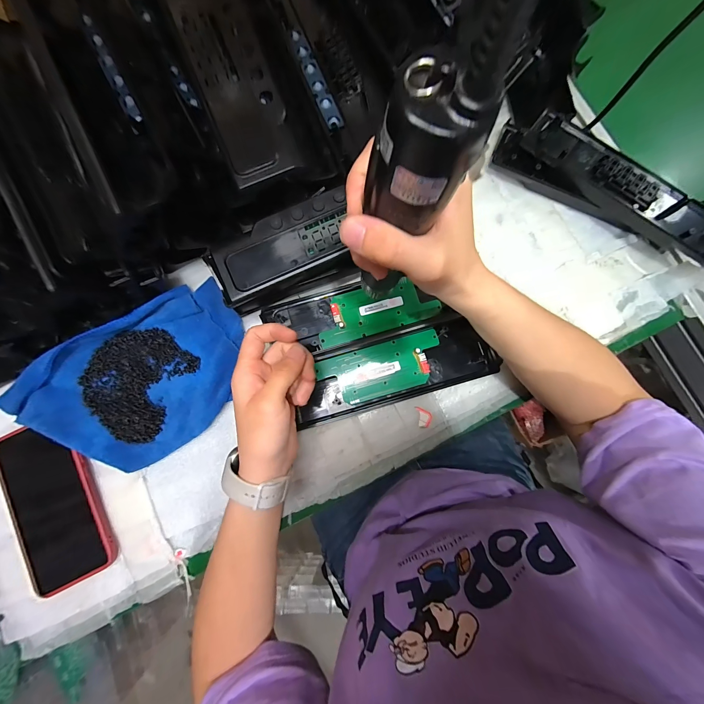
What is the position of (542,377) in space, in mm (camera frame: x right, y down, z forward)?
(162, 21, 259)

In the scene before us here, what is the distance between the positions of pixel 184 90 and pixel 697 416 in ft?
2.361

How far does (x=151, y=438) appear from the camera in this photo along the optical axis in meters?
0.320

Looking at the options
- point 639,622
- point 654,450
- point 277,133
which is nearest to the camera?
point 639,622

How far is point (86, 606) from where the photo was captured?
301 millimetres

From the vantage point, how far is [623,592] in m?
0.187

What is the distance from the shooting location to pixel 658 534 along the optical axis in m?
0.198

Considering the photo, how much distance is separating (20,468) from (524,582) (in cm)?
49.1

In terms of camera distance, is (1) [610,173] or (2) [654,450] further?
(1) [610,173]

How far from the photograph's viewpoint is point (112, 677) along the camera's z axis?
0.393m

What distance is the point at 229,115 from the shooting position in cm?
26.0

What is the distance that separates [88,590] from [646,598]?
46.2 cm

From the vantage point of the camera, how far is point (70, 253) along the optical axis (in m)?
0.251

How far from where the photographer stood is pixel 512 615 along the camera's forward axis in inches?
7.97

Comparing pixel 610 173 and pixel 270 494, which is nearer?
pixel 270 494

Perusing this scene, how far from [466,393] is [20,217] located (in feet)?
1.399

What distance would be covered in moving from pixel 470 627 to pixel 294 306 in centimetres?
31.4

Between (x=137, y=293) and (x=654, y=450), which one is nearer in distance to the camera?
(x=654, y=450)

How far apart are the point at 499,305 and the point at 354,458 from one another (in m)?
0.211

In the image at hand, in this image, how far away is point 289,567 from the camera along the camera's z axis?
94.1 cm

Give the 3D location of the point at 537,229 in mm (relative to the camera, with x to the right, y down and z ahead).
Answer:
(218, -145, 359)

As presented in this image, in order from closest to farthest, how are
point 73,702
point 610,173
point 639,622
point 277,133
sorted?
point 639,622 → point 277,133 → point 610,173 → point 73,702

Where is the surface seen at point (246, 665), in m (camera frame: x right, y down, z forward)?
(-0.093, 0.277, 0.269)
